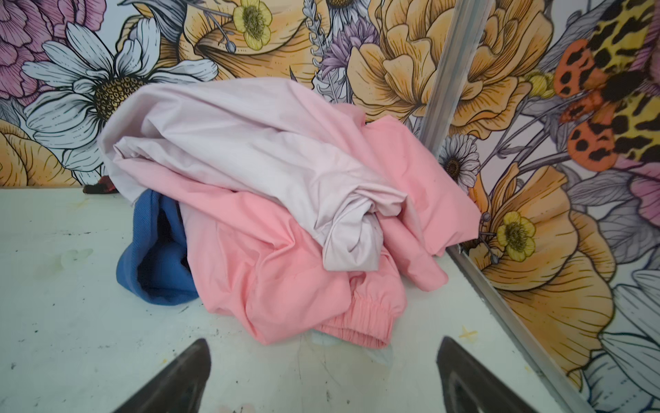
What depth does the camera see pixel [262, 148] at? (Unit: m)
0.233 metres
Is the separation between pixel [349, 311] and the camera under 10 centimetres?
no
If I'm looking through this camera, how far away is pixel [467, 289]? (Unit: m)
0.298 metres
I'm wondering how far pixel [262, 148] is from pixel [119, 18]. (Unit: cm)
33.2 centimetres
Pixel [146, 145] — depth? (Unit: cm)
25.1 centimetres
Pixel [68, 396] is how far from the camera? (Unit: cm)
18.9 centimetres
